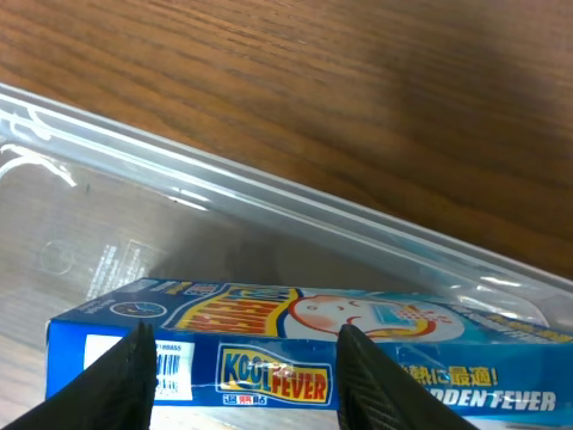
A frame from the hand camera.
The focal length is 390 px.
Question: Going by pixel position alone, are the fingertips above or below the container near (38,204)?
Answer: Below

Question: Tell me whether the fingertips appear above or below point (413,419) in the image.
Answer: Above

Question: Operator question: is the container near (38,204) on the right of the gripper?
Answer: No

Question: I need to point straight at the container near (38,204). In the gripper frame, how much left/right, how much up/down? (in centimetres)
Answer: 12.6 cm left; 2.1 cm down

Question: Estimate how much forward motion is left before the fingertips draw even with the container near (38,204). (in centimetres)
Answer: 14.2 cm

